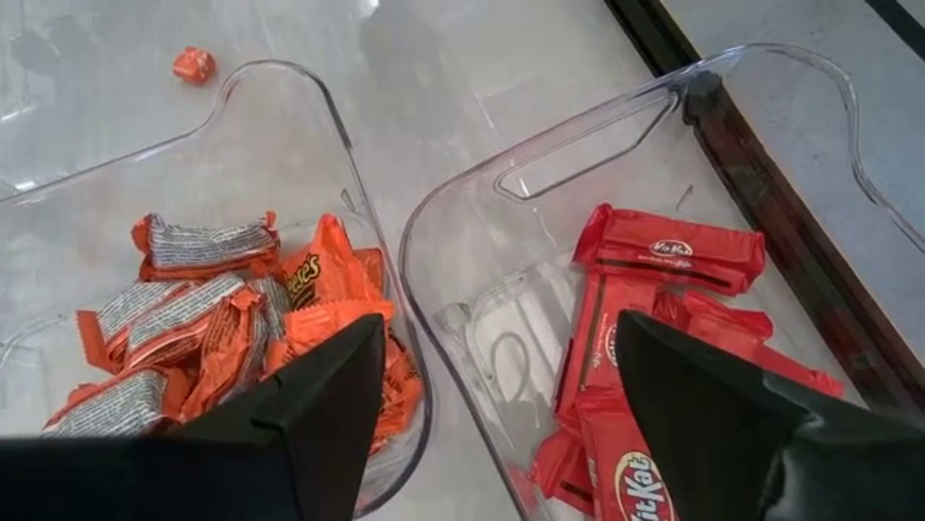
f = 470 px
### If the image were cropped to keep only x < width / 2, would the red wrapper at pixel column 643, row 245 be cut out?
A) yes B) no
A

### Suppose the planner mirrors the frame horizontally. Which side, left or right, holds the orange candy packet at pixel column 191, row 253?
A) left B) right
B

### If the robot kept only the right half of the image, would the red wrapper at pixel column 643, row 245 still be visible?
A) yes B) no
A

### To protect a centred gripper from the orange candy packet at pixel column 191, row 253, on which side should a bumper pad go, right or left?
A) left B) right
A

